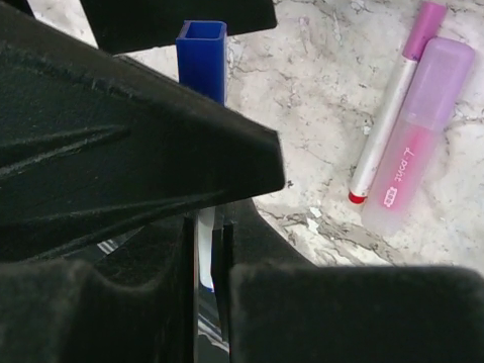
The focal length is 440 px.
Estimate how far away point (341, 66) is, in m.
0.263
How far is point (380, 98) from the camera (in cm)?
25.6
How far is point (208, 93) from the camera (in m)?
0.118
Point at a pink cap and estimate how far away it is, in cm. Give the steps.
Pixel: (431, 12)
Edges: (412, 59), (436, 3)
Size in pixels = √((436 - 412)² + (59 - 3)²) = 61 px
True size ≈ 3.0 cm
Distance from the camera = focal length × true size / size in pixels = 440 × 3.0 / 61 = 21.6 cm
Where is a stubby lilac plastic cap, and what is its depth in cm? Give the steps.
Pixel: (447, 60)
Edges: (421, 125), (454, 41)
Size in pixels = √((454 - 421)² + (125 - 41)²) = 90 px
True size ≈ 4.6 cm
Distance from the camera = focal length × true size / size in pixels = 440 × 4.6 / 90 = 22.5 cm
